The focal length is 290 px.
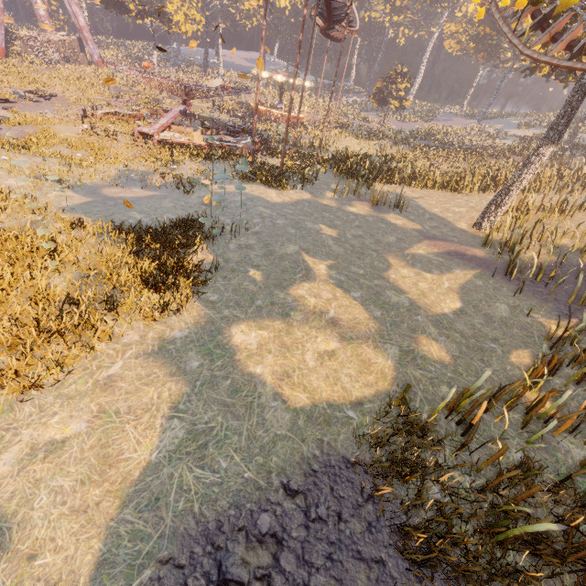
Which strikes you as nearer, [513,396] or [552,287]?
[513,396]

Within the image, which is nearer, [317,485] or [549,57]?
[317,485]

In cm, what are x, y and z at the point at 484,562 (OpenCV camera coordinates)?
(253, 356, 387)

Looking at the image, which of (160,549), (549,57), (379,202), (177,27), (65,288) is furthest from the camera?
(177,27)

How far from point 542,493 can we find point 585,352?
4284mm

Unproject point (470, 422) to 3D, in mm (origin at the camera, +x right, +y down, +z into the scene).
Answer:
(3512, 2568, 5809)

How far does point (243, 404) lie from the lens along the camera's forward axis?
529cm

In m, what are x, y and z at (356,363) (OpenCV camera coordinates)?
(1.43, 1.57, 6.57)

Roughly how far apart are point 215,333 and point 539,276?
11.3 meters

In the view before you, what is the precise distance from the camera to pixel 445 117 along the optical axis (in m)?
56.7

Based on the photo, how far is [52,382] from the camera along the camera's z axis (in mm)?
5016

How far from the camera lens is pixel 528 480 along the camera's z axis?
5.12m

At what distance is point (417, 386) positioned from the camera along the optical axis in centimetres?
634

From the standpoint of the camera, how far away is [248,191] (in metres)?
14.4

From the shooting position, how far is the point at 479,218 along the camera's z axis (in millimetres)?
14219

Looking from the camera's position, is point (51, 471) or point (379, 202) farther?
point (379, 202)

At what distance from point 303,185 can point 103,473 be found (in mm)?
14551

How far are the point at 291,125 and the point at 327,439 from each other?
127ft

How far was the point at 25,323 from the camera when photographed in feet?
19.0

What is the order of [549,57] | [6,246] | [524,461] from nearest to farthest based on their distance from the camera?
[524,461] < [6,246] < [549,57]

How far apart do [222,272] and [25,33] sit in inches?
2256

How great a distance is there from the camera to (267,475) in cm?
444

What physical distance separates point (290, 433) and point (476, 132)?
170 ft
